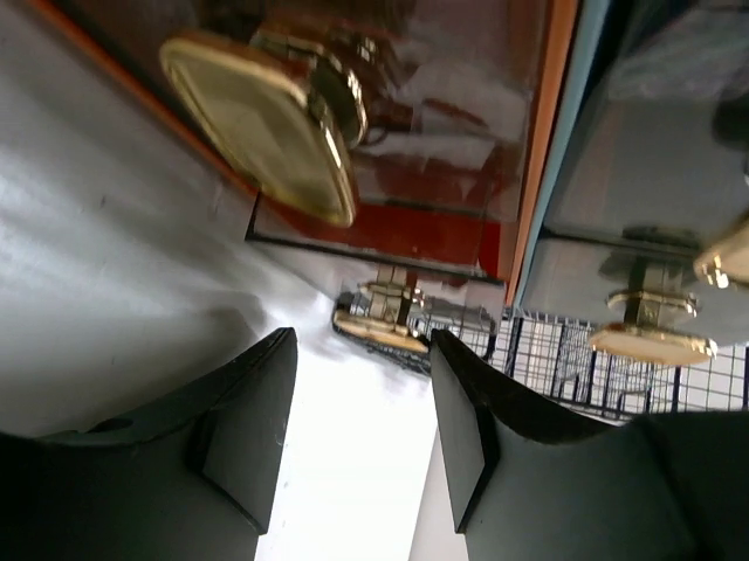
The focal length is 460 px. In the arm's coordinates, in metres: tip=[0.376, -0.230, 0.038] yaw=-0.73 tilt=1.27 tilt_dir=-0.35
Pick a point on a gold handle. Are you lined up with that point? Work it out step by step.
Gold handle: at (392, 321)
Spot straight below the gripper: (274, 320)
Error right in the picture: about 0.008 m
Error up in the picture: about 0.003 m
Picture right, in the arm's axes = (cos(yaw), sin(yaw)) = (cos(-0.73), sin(-0.73)) = (0.745, -0.667)
Picture up, in the arm's axes = (-sin(yaw), cos(yaw)) = (0.667, 0.745)
Move = error right * picture right + error up * picture up = 0.008 * (0.745, -0.667) + 0.003 * (0.667, 0.745) = (0.008, -0.003) m
Target = tip + move = (0.376, -0.230) + (0.008, -0.003) = (0.384, -0.233) m
Length of the move = sqrt(0.008^2 + (-0.003)^2) = 0.009 m
Lined up (within 0.02 m)? 0.009 < 0.02, so yes
